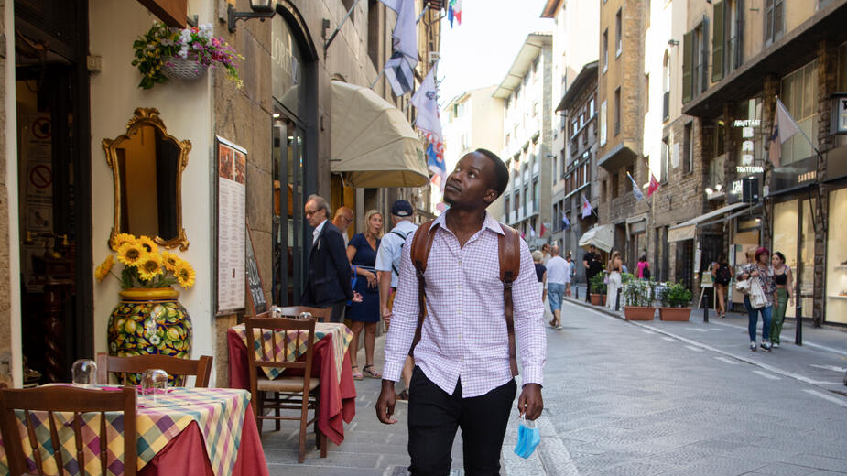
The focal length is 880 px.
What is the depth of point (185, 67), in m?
6.30
